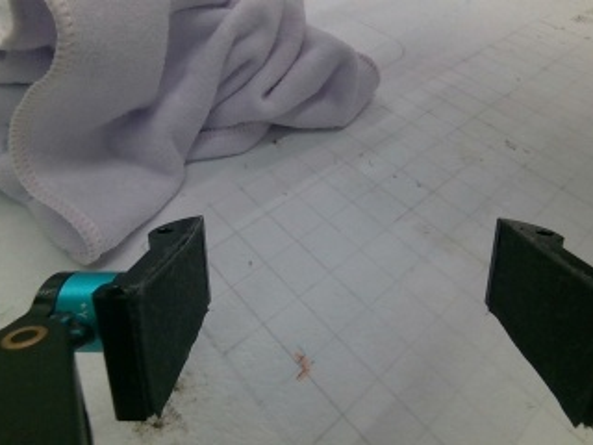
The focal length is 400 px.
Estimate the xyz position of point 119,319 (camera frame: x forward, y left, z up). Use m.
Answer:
(0.069, 0.030, -0.017)

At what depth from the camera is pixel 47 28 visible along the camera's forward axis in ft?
0.559

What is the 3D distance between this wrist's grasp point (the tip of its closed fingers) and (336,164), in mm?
130

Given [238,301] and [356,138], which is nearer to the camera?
[238,301]

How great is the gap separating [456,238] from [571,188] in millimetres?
85

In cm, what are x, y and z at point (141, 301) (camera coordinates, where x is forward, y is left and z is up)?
(7.0, 2.7, -1.4)

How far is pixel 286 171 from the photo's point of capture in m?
0.232

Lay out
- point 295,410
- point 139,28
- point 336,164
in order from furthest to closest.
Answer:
point 336,164, point 139,28, point 295,410

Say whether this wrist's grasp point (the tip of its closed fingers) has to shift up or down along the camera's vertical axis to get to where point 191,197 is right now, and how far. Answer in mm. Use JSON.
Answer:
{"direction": "up", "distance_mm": 21}

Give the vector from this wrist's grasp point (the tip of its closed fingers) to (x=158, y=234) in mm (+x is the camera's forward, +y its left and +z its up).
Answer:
(-18, 45, 5)

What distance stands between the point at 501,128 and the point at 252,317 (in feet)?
0.665

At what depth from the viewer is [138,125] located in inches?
7.98

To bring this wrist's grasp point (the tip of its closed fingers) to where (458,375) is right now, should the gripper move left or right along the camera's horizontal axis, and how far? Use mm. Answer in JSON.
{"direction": "right", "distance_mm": 51}

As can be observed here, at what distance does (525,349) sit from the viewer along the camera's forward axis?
8.7 centimetres

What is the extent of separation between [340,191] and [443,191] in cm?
5.8

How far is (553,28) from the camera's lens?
0.356 meters

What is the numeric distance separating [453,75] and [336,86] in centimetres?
11.7

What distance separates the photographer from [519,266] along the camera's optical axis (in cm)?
9.0

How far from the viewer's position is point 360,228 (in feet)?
0.670

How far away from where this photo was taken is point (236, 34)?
20.6 centimetres

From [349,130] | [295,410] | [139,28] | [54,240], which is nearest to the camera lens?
[295,410]

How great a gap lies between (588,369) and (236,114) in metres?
0.198

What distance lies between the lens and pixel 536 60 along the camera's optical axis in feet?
1.046

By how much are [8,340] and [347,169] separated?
0.625ft

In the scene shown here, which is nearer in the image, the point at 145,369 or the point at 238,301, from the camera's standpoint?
the point at 145,369

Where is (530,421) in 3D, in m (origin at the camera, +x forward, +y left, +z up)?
(0.145, -0.087, -0.074)

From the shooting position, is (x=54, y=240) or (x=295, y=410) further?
(x=54, y=240)
